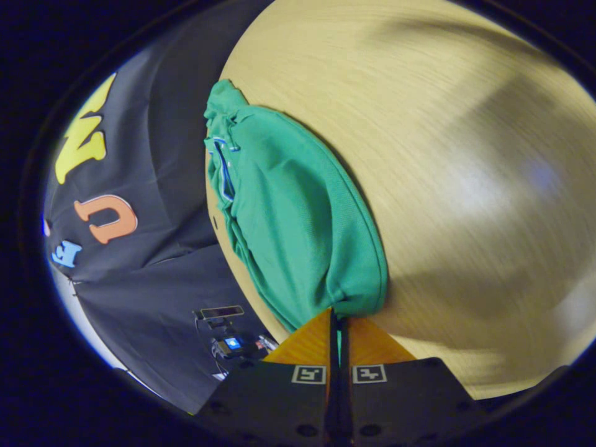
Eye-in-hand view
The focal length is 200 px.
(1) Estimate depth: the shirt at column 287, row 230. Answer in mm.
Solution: It's roughly 163 millimeters from the lens.
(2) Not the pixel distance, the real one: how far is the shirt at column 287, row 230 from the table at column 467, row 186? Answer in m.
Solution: It comes to 0.132 meters.
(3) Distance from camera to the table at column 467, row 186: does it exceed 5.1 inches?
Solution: no
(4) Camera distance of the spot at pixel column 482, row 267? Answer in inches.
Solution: Maybe 2.2 inches.
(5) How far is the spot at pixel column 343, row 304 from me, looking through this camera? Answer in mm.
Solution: Close to 122 millimeters.
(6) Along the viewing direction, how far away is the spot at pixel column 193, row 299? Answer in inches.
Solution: Roughly 36.6 inches from the viewpoint.
